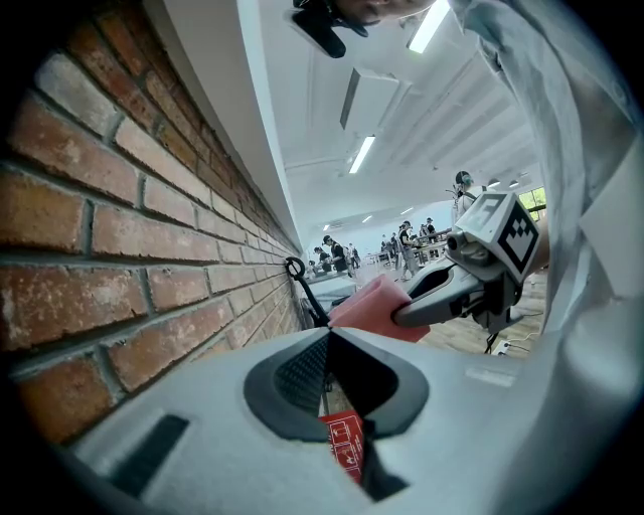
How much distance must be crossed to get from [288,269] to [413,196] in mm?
4520

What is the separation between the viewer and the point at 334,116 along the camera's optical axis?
1.834m

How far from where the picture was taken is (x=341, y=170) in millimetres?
3211

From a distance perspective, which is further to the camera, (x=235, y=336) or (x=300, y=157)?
(x=300, y=157)

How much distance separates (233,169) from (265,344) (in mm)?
583

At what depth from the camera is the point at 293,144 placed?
2269 millimetres

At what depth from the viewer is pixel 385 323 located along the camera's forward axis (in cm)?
16.6

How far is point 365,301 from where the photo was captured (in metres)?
0.163

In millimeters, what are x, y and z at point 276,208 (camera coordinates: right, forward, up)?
(-297, 871, 275)

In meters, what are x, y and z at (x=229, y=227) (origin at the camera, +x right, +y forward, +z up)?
(-0.255, 0.363, 0.071)

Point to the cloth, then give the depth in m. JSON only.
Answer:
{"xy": [373, 302], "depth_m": 0.162}

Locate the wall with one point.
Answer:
(120, 250)

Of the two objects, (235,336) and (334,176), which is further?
(334,176)

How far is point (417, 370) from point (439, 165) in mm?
5696

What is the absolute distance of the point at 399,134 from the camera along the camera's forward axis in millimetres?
2524

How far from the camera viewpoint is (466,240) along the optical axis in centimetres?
14.4

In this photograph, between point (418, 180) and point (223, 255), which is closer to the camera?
point (223, 255)

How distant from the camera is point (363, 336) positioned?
3.64 inches

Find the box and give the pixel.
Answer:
(344,442)

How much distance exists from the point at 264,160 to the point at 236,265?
349mm
